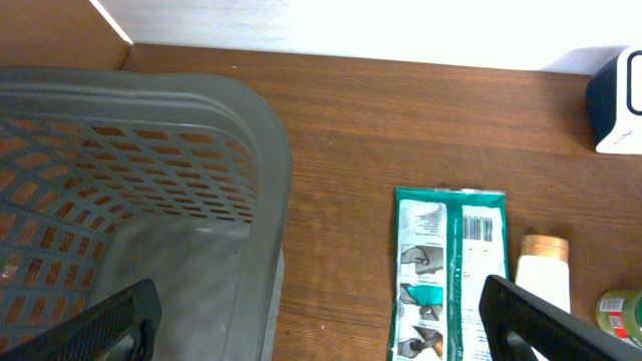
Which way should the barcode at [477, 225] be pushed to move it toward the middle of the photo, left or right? left
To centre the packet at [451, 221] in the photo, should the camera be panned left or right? right
